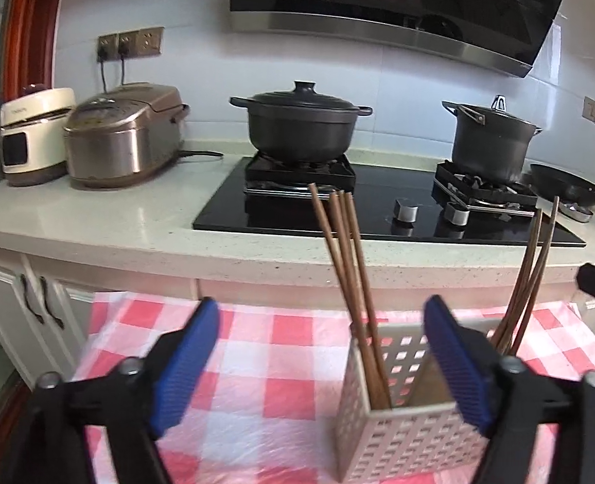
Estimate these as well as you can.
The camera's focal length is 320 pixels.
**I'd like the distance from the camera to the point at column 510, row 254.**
about 0.451 m

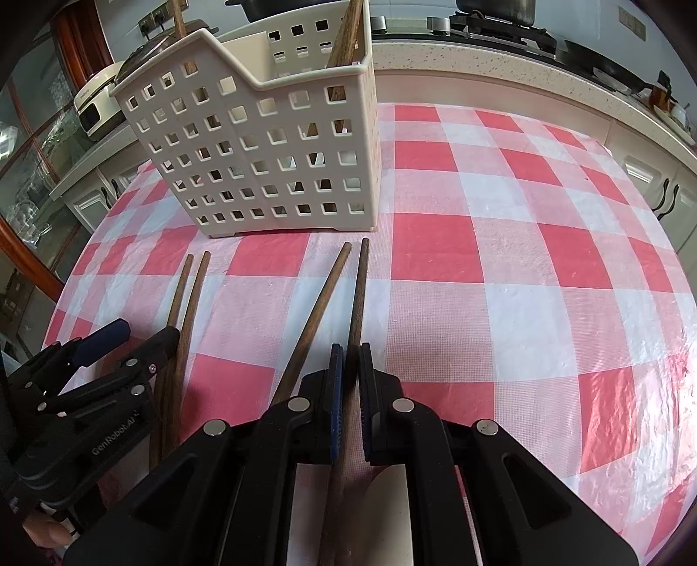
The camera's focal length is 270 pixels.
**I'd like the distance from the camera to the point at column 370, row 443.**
about 0.068 m

